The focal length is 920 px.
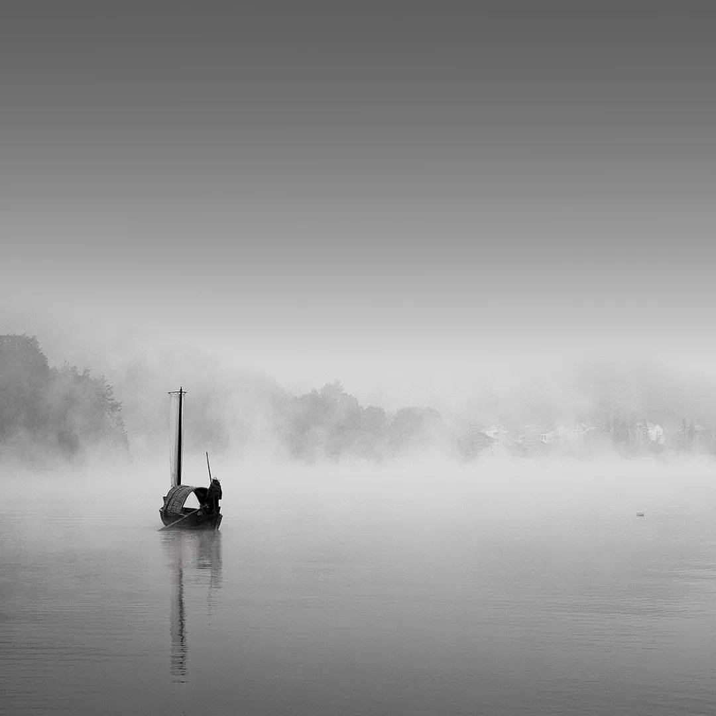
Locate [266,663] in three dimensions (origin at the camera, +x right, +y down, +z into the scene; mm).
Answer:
(-3005, 10012, 30203)

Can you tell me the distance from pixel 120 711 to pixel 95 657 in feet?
20.1

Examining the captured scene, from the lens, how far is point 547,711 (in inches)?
981

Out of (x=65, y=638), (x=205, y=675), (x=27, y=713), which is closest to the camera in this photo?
(x=27, y=713)

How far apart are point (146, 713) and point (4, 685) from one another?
5.15 m

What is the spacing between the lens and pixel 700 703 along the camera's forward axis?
25.7m

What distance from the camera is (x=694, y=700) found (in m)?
26.0

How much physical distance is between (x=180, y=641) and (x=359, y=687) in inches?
339

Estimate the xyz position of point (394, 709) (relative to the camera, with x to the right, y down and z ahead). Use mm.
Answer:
(1005, 9585, 25203)

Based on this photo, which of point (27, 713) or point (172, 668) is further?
point (172, 668)

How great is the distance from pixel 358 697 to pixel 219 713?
13.6ft

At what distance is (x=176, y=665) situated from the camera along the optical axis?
29562 millimetres

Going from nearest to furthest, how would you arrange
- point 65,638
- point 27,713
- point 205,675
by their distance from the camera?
point 27,713 → point 205,675 → point 65,638

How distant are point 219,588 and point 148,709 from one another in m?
22.6

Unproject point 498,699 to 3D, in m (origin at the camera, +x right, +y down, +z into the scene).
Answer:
(4.01, 9.71, 26.28)

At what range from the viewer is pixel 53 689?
86.5 feet

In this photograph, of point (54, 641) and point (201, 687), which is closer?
point (201, 687)

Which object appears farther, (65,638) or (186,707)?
(65,638)

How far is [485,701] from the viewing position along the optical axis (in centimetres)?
2606

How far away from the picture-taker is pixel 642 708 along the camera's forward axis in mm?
25188

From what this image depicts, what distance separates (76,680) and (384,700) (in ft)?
30.3

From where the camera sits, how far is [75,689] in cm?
2642

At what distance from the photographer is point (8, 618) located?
37469 millimetres
